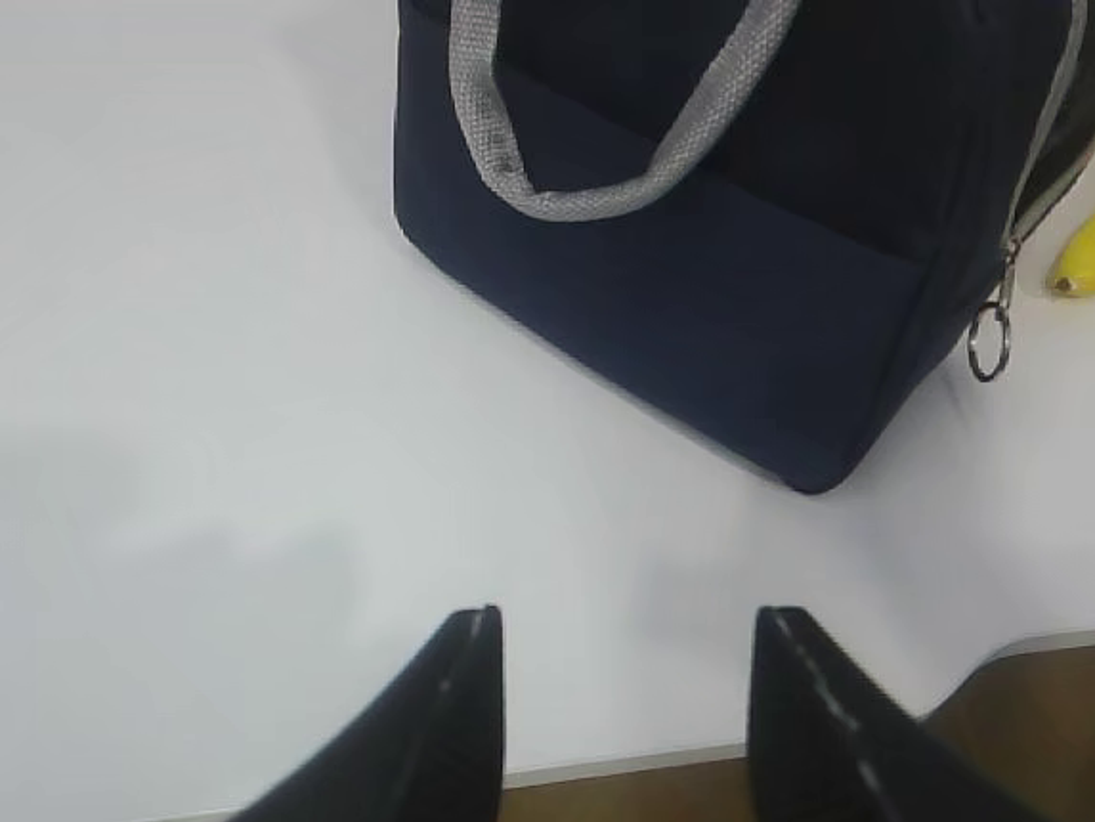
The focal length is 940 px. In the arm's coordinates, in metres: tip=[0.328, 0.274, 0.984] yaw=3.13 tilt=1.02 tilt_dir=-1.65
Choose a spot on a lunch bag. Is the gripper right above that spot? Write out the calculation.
Lunch bag: at (765, 211)
Going straight down, the gripper lands: below the image
Error right in the image ≈ 0.047 m
Error up in the image ≈ 0.168 m
Image right, in the arm's axes = (cos(yaw), sin(yaw)) = (cos(3.13), sin(3.13)) = (-1.000, 0.012)
Image up, in the arm's axes = (-sin(yaw), cos(yaw)) = (-0.012, -1.000)
Move = error right × image right + error up × image up = 0.047 × (-1.000, 0.012) + 0.168 × (-0.012, -1.000) = (-0.049, -0.167) m
Goal = tip + move = (0.328, 0.274) + (-0.049, -0.167) = (0.279, 0.107) m
Distance to move = √((-0.049)² + (-0.167)²) = 0.174 m
Lined up (within 0.02 m)? 0.174 ≥ 0.02, so no
